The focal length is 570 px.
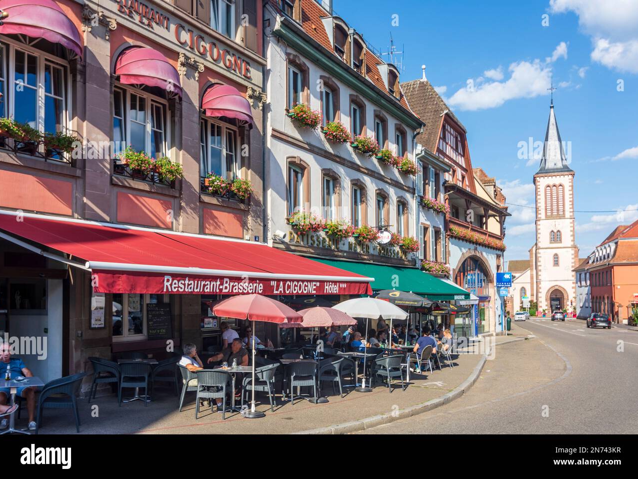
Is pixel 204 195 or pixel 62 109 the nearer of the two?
pixel 62 109

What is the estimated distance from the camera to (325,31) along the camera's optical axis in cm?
2176

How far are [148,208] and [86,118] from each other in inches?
93.4

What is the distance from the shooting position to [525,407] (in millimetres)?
11729

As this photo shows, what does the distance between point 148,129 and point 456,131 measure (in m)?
27.6

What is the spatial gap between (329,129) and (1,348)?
13.7 meters

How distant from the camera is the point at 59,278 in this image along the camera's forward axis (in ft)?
35.9

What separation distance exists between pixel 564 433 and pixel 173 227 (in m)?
9.36

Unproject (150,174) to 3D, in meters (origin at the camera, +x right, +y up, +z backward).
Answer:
(-3.90, 1.50, -13.08)

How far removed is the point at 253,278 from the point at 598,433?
6.69 meters

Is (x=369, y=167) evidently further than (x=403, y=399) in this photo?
Yes

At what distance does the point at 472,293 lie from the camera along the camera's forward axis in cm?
3688

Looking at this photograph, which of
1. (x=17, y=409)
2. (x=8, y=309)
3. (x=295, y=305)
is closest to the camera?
(x=17, y=409)

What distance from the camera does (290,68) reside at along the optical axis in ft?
61.6

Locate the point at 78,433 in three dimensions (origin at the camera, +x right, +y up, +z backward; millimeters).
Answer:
(-3633, -2919, -8551)

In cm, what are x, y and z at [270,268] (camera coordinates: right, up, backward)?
(-108, -65, -1264)

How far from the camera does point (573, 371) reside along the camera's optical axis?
1838 cm

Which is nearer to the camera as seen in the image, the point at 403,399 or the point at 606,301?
the point at 403,399

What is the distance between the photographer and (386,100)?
25.0m

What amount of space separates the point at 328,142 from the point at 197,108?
7.11 m

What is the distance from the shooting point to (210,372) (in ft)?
33.7

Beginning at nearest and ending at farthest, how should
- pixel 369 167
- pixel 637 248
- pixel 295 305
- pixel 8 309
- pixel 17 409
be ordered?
pixel 17 409
pixel 8 309
pixel 295 305
pixel 369 167
pixel 637 248

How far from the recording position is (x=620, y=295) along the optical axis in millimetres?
69135
